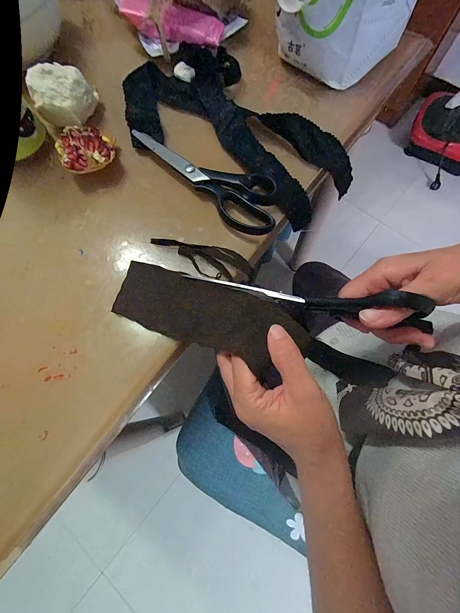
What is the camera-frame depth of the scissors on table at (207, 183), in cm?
31.7
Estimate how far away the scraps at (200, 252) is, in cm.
29.2
